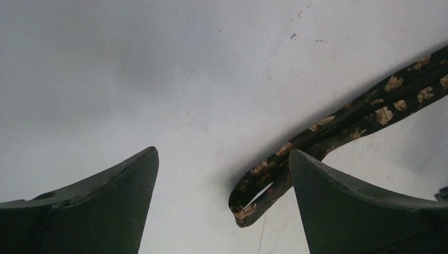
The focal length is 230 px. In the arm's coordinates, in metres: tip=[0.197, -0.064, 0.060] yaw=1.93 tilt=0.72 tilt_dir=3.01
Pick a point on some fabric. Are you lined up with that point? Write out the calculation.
Fabric: pixel (414, 87)
Where the gripper would land if lowered vertically: (199, 132)
Offset right in the picture ≈ 0.277 m
Offset up in the picture ≈ 0.029 m
Picture right, in the arm's axes = (cos(yaw), sin(yaw)) = (cos(1.93), sin(1.93)) = (-0.352, 0.936)
Picture up, in the arm's axes = (-sin(yaw), cos(yaw)) = (-0.936, -0.352)
Move = offset right * picture right + offset up * picture up = 0.277 * (-0.352, 0.936) + 0.029 * (-0.936, -0.352) = (-0.125, 0.249) m
Goal = tip + move = (0.197, -0.064) + (-0.125, 0.249) = (0.072, 0.185) m
Length of the move = sqrt((-0.125)^2 + 0.249^2) = 0.279 m
Lined up (within 0.02 m)? 0.279 >= 0.02, so no
